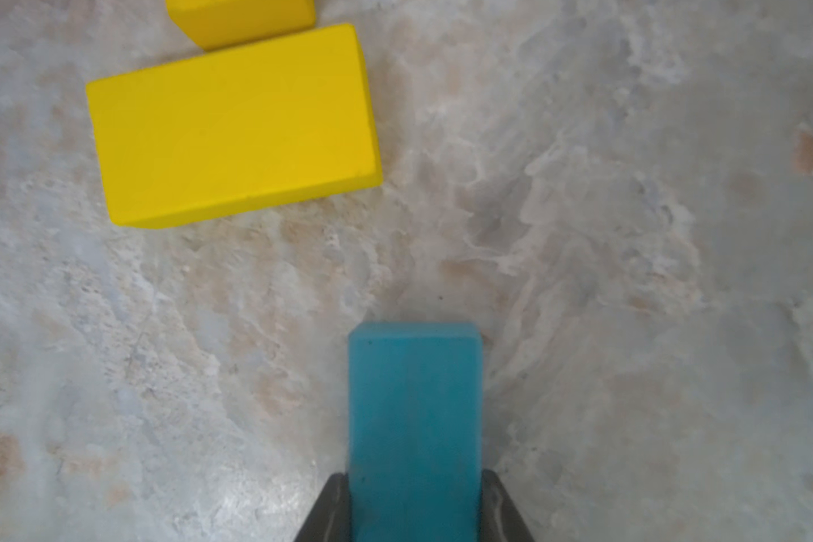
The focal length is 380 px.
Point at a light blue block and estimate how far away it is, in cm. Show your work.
Pixel: (416, 365)
Edges: (350, 456), (481, 457)
Apparent size = √((481 − 350)² + (457 − 456)²) = 131 px
Physical size ≈ 2.8 cm
Depth = focal length × physical size / apparent size = 380 × 2.8 / 131 = 8.1 cm
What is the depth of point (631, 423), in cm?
9.7
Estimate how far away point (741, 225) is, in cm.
9.3
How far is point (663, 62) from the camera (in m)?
0.092
